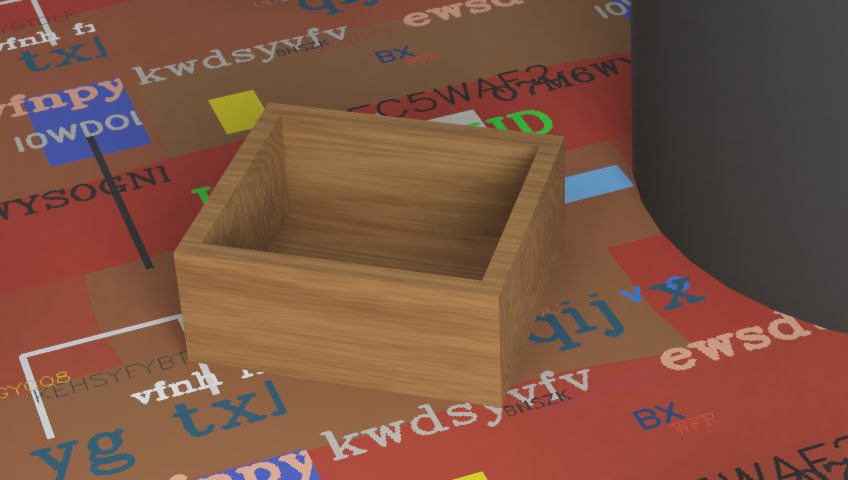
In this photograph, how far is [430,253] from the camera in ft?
2.082

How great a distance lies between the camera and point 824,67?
0.553 meters

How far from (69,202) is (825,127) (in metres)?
0.247

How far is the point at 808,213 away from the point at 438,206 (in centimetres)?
11.7

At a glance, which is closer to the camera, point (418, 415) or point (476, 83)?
point (418, 415)

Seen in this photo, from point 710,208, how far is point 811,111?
0.058 metres

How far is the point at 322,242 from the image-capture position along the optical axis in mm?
642

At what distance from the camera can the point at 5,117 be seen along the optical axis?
28.14 inches

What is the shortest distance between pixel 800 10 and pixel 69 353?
23.0 centimetres

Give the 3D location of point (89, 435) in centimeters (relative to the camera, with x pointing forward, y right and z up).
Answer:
(57.7, -9.2, -5.4)

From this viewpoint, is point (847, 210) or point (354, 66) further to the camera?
point (354, 66)

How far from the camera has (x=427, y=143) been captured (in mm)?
627

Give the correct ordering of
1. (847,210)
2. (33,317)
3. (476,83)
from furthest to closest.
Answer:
(476,83)
(33,317)
(847,210)

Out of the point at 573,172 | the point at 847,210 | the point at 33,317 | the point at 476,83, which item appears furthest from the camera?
the point at 476,83

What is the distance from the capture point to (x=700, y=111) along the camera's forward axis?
59.6 cm

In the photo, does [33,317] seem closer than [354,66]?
Yes

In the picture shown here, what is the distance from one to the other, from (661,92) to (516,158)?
4.7 cm

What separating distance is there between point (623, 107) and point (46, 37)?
0.213 m

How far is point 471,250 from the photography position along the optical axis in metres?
0.635

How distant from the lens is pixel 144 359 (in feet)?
1.981

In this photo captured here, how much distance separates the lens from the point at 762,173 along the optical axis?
0.586m

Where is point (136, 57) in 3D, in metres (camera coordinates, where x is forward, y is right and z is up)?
(0.744, -0.102, 0.065)

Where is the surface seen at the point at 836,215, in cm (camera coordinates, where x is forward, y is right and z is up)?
(57.7, 11.4, 0.7)
